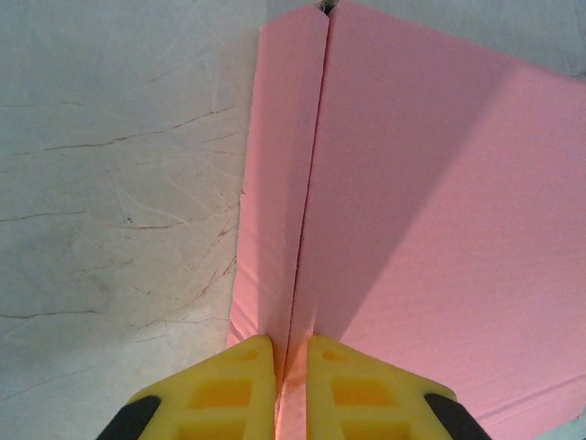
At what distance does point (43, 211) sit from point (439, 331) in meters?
0.117

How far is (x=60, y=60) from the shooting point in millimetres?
75

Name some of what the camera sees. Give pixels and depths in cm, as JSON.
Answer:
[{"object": "pink box", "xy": [440, 212], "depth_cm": 10.0}]

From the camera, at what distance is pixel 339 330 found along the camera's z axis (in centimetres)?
9.5

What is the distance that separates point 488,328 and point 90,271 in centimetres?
13.2

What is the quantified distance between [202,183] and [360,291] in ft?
0.166

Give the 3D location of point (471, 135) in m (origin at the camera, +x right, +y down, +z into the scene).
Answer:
(0.050, -0.023, 0.097)

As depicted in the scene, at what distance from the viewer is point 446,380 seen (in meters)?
0.130

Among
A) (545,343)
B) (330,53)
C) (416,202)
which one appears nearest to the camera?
(330,53)

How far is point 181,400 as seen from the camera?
0.062 meters

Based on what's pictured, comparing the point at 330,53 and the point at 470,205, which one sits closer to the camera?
the point at 330,53

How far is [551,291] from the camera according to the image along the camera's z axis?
0.143 metres

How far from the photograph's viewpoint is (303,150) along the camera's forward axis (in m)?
0.077

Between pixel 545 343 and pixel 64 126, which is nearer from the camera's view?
pixel 64 126

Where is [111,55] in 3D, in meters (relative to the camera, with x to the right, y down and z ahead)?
(-0.039, -0.036, 0.078)

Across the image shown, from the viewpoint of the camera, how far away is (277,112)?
82 mm

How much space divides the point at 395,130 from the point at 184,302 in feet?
0.240

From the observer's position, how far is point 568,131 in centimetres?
11.7
